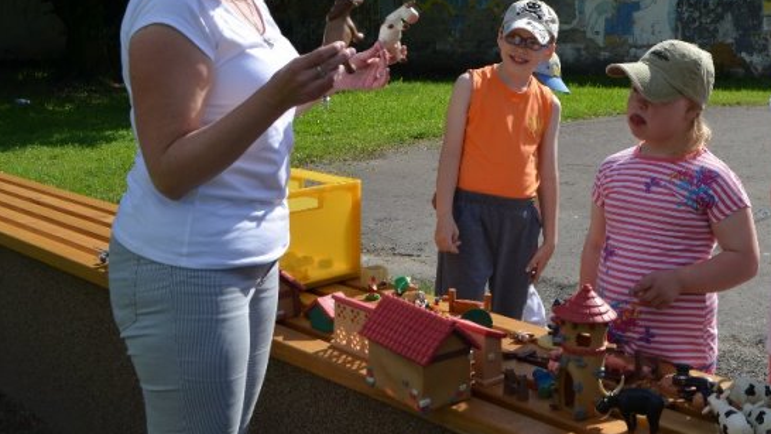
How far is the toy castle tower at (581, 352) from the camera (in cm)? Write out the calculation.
Edges: (589, 285), (570, 414)
Physical span: about 30.1 cm
Span in the image = sqrt((589 - 570)^2 + (414 - 285)^2) = 130 px
Focal length: about 960 px
Depth = focal length * physical span / span in the image = 960 * 30.1 / 130 = 222.3 cm
